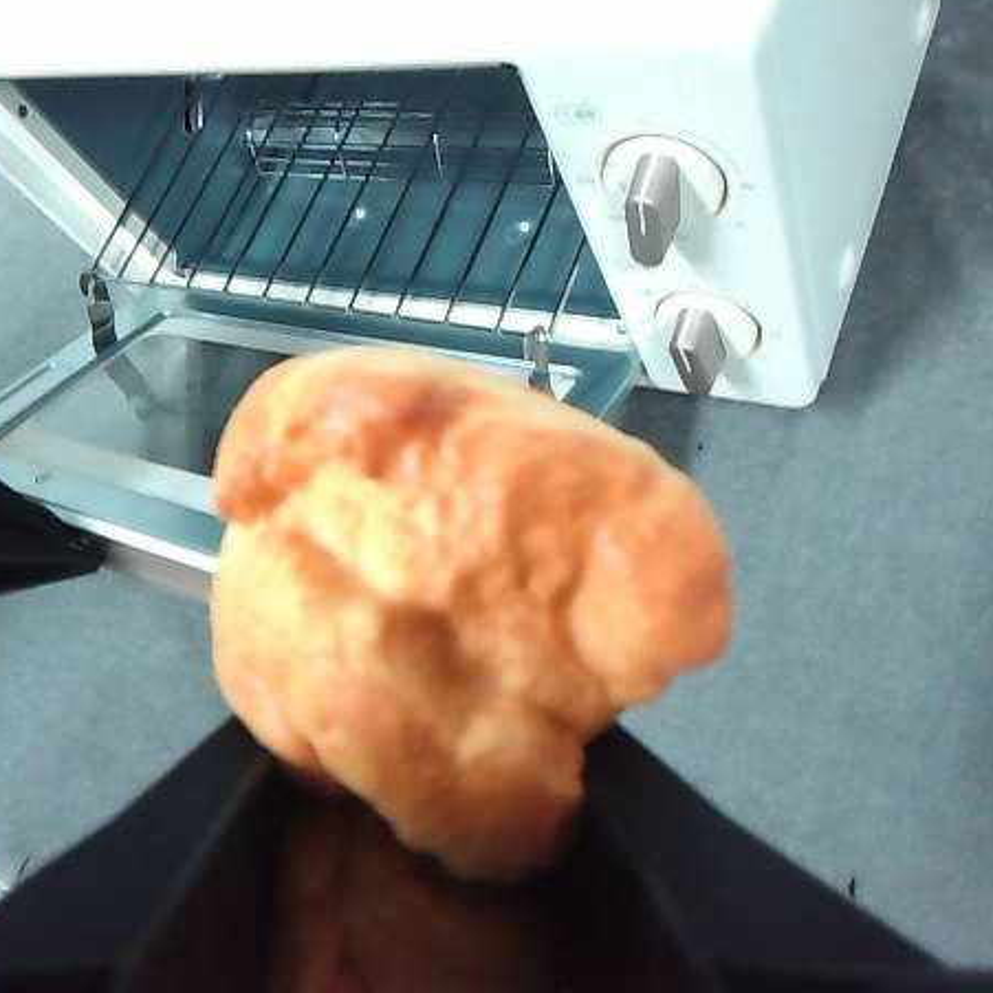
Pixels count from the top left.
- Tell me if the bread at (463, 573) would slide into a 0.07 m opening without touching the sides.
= Yep
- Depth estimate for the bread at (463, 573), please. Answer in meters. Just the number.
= 0.085
